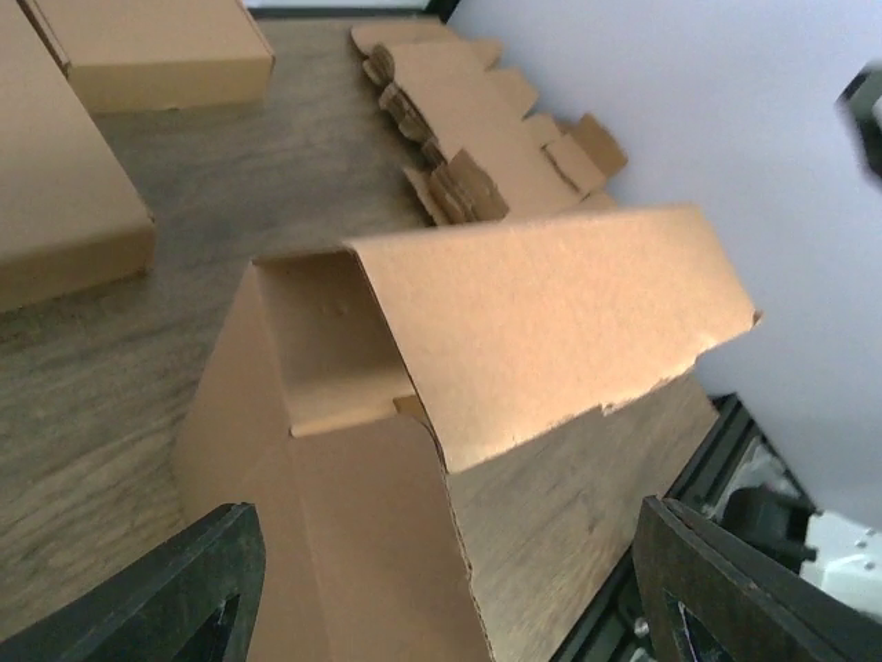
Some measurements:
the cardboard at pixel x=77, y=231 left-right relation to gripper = Left
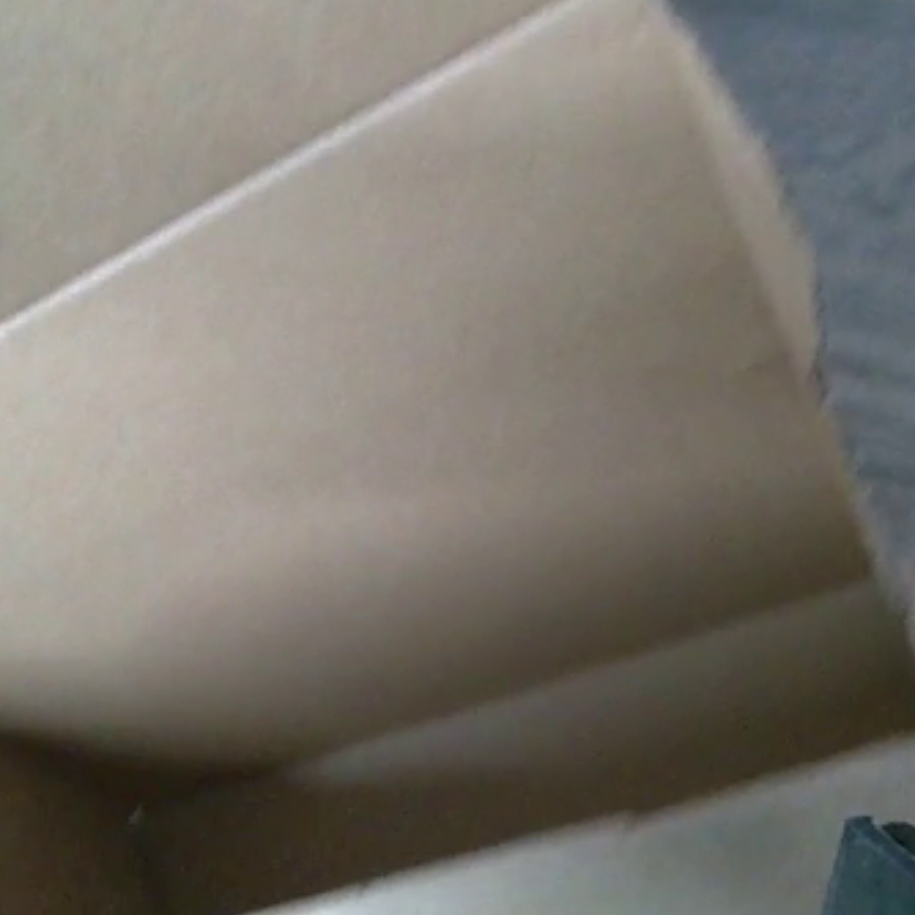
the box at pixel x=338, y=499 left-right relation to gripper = Left
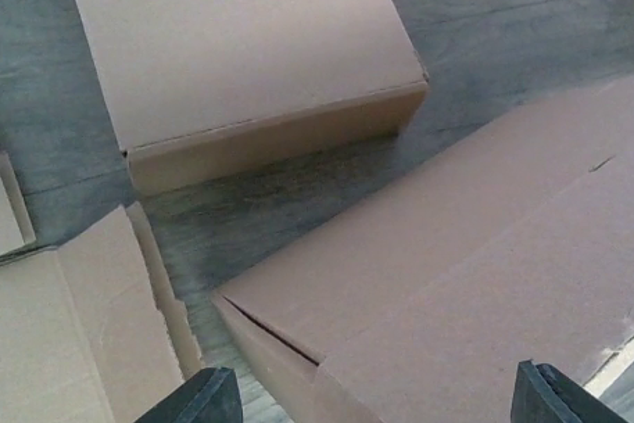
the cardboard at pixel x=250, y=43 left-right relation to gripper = Left
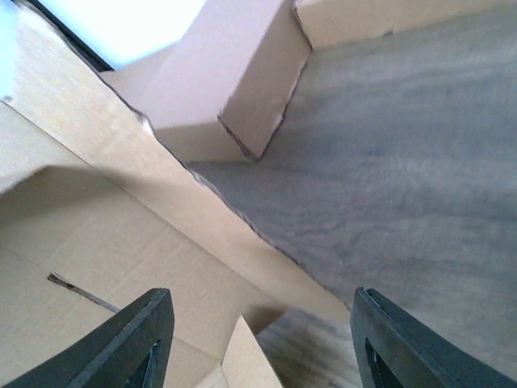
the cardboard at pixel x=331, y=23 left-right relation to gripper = Right
